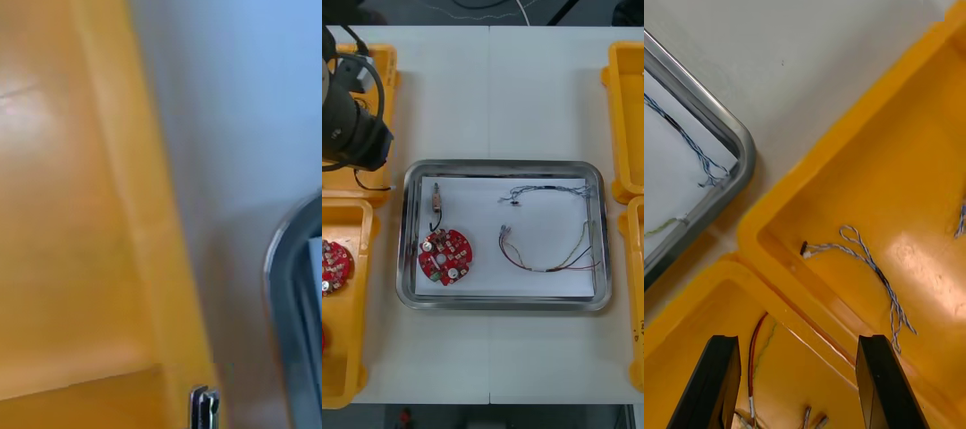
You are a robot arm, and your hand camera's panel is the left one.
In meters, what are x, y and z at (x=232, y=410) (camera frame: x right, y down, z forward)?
(0.034, 0.094, 0.235)

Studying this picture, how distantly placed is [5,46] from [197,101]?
0.271ft

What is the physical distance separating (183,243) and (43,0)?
0.411 feet

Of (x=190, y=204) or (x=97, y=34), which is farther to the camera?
(x=190, y=204)

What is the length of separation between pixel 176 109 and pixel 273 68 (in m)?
0.04

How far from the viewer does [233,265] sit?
22.8cm

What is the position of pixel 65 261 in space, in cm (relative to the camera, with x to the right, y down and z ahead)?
(-4.3, 2.2, 23.2)

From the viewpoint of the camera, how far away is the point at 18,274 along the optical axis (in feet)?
0.77

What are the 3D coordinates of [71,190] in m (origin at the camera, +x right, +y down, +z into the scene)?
(-0.039, -0.010, 0.229)

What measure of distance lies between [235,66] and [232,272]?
8.9cm

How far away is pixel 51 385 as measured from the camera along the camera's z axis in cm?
23.9

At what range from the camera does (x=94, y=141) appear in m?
0.23

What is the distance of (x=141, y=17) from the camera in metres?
0.22

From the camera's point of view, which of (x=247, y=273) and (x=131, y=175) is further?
(x=247, y=273)

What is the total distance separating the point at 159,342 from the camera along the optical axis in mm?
165

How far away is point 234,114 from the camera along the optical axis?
0.731 feet

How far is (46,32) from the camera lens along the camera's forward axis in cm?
22.3

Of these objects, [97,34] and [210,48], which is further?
[210,48]

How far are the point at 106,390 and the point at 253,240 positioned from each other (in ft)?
0.31

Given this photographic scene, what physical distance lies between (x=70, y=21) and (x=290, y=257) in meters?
0.13

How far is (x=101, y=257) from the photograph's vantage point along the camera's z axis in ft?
0.76
